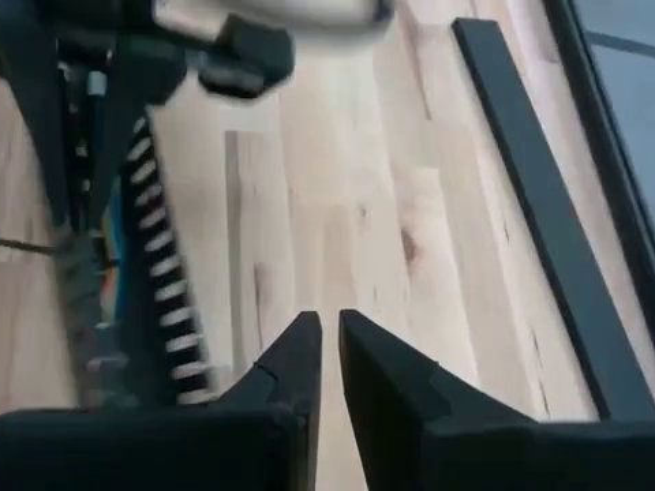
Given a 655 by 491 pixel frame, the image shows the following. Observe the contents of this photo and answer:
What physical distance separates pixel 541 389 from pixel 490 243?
101 millimetres

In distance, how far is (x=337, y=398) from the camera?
9.61 inches

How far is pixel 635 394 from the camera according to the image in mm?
319

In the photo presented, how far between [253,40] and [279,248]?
114 millimetres

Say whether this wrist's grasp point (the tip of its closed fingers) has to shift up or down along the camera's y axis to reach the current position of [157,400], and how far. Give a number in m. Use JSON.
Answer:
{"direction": "down", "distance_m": 0.054}

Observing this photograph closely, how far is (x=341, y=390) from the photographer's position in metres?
0.246

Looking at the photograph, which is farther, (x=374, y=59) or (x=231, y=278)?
(x=374, y=59)

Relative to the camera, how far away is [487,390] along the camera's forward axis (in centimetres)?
28.2

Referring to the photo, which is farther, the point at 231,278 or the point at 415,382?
the point at 231,278

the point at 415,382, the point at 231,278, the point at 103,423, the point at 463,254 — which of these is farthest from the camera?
the point at 463,254

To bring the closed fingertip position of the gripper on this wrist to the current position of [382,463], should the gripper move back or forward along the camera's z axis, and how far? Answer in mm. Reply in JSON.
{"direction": "back", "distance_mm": 35}

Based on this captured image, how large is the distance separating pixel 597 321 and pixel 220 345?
268 mm

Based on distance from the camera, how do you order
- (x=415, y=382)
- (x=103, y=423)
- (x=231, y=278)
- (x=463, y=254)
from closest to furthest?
(x=103, y=423) → (x=415, y=382) → (x=231, y=278) → (x=463, y=254)

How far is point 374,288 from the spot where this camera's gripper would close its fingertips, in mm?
171

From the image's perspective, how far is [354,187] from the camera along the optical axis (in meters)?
0.301

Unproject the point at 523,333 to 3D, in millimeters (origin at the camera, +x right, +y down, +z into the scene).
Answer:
(130, 59, 308)

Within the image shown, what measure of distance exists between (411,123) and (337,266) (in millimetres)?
138

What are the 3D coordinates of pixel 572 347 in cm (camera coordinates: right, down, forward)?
(16.8, 7.0, 32.0)

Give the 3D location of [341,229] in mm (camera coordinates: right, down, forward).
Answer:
(8, -10, 285)

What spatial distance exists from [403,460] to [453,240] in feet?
0.863

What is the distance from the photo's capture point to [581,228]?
1.196 feet

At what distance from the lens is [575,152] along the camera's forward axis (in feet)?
1.320

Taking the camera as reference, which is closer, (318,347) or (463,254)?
(318,347)

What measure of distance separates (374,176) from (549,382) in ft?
0.583

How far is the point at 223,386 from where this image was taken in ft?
0.733

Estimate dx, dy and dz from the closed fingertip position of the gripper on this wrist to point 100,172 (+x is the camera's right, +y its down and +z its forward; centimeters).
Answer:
(-9.4, -4.9, 6.4)

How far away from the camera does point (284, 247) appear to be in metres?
0.266
